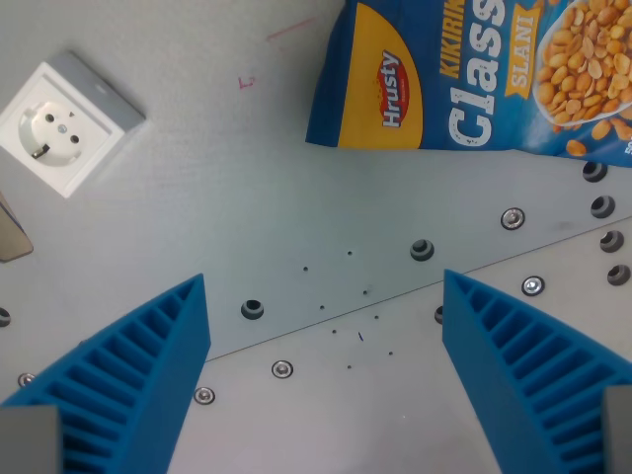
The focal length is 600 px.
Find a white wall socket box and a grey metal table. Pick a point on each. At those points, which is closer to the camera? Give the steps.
White wall socket box: pixel (64, 118), depth: about 37.5 cm
Grey metal table: pixel (227, 197), depth: about 43.6 cm
Comparison: 37.5 < 43.6
Closer: white wall socket box
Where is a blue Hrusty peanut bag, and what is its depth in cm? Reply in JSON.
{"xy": [474, 74], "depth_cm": 37.8}
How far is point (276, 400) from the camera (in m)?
0.507
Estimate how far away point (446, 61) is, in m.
0.375
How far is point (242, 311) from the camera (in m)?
0.473
